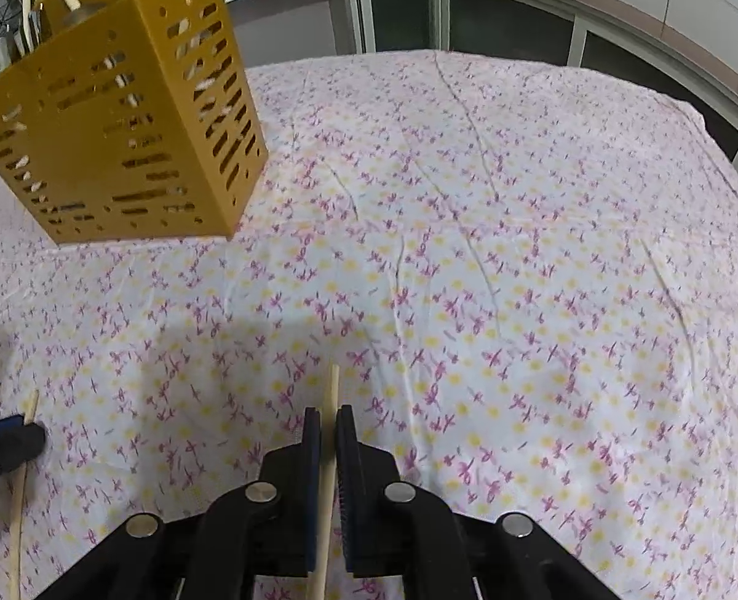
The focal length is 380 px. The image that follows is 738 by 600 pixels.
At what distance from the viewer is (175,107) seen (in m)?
0.122

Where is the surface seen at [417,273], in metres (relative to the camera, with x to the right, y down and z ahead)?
(0.021, -0.012, 0.164)

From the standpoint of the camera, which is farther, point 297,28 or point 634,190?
point 297,28

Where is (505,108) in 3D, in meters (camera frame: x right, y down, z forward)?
(0.103, -0.140, 0.241)

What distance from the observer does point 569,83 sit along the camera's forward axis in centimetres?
27.6

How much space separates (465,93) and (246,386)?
25.3 cm

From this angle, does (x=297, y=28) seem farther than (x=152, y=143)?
Yes

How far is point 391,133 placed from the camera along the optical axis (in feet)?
0.733

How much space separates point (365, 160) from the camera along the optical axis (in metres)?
0.210

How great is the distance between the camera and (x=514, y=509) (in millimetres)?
111

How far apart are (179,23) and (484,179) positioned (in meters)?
0.169

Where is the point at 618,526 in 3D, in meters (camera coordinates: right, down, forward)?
(0.098, 0.081, 0.101)

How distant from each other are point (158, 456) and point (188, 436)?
0.053ft

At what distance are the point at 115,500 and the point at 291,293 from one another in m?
0.118

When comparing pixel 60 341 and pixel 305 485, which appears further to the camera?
pixel 60 341

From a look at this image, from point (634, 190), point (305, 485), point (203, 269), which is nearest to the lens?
point (305, 485)

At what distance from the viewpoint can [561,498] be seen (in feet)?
0.363

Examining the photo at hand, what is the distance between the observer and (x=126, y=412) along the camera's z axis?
133 mm

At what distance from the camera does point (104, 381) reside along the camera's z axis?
141 mm

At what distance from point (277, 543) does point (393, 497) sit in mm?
27

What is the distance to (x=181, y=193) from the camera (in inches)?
6.39

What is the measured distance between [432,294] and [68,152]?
0.620 ft

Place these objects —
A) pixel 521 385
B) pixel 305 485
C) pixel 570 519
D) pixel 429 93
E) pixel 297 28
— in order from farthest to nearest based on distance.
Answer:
pixel 297 28 → pixel 429 93 → pixel 521 385 → pixel 570 519 → pixel 305 485
